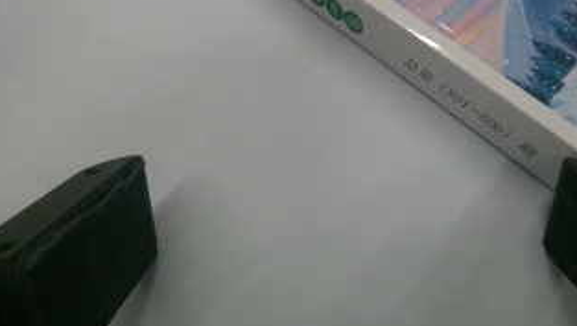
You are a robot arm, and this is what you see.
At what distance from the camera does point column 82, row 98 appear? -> About 11.8 centimetres from the camera.
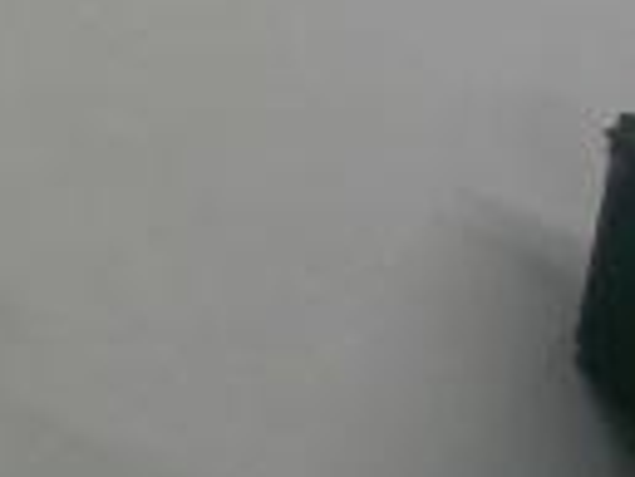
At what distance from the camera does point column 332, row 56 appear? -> About 11.7 centimetres from the camera.
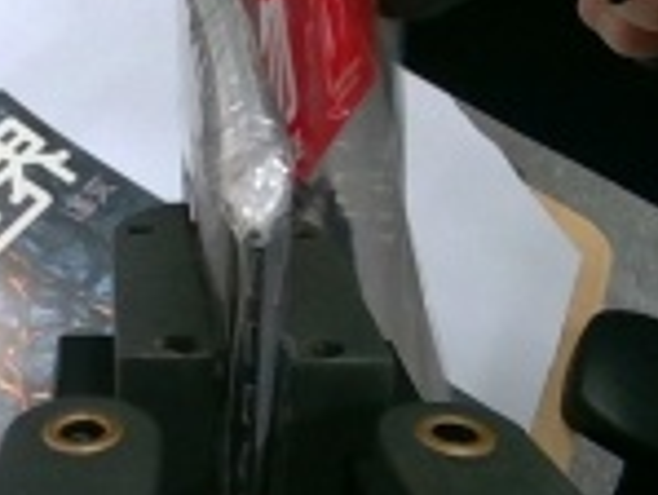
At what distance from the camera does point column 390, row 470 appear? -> About 7.3 centimetres from the camera.
